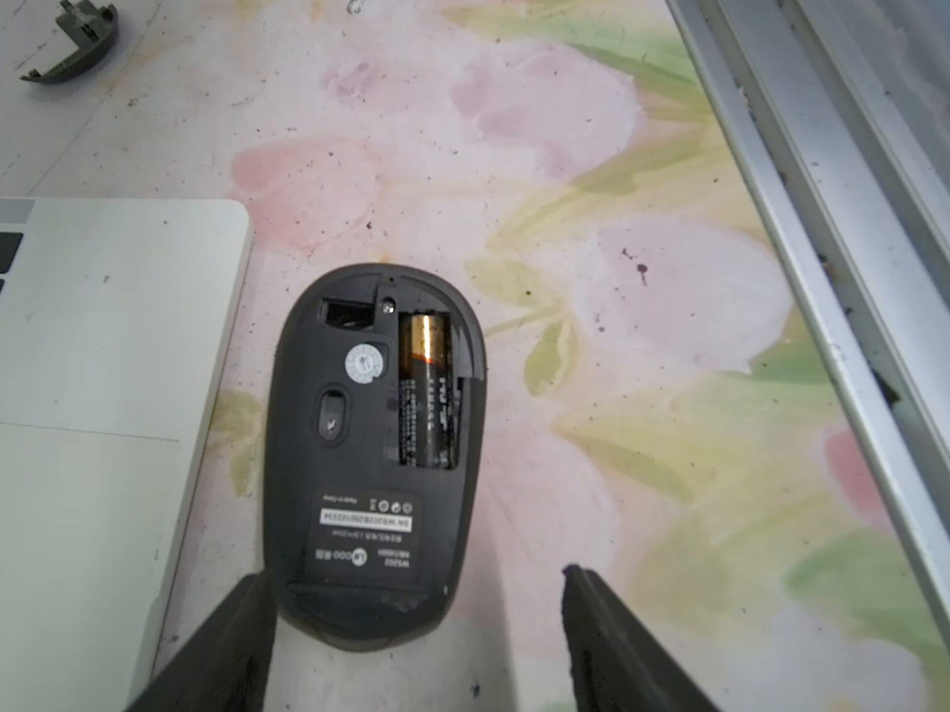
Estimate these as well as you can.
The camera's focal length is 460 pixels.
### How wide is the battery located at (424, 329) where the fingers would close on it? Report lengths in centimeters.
1.4cm

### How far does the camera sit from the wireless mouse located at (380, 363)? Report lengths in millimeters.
123mm

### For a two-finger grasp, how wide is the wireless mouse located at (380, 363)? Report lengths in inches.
2.2in

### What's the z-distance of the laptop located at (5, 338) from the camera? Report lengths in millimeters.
164mm

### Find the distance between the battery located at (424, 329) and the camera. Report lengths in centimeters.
12.9cm

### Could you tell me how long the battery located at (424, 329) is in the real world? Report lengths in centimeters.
4.0cm

